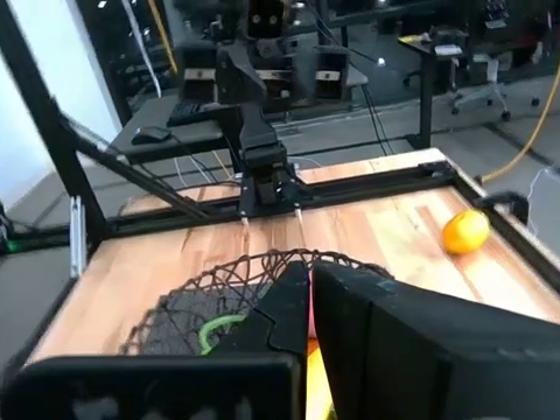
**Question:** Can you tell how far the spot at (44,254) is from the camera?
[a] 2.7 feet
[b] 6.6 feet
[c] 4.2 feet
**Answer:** a

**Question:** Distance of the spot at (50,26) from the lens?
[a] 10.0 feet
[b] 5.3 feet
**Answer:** a

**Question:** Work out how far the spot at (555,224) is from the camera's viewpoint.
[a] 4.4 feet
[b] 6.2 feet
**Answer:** b

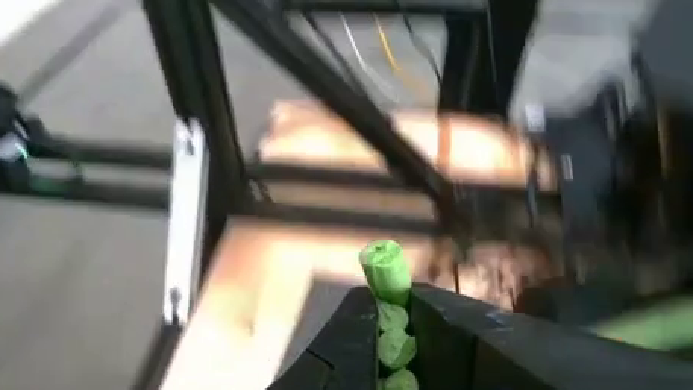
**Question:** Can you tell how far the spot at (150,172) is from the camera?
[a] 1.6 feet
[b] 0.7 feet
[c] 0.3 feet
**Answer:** a

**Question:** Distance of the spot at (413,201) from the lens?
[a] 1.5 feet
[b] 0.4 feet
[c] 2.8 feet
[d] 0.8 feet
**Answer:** a

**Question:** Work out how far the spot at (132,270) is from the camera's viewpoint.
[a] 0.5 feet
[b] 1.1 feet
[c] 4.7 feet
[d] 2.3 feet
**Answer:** c

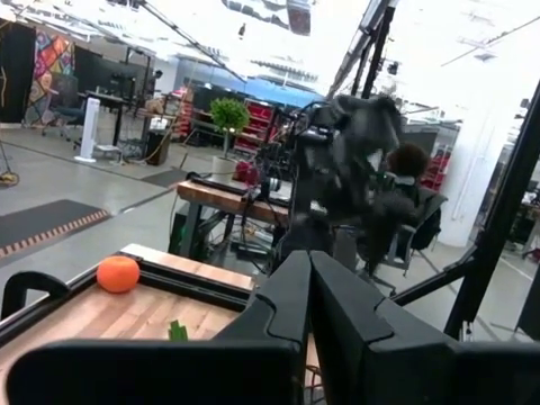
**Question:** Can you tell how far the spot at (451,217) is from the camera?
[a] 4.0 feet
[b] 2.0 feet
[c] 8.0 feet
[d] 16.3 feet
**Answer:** d

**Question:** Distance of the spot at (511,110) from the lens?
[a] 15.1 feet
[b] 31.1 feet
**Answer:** a

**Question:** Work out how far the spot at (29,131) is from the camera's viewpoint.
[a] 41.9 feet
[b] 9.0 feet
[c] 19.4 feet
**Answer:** c

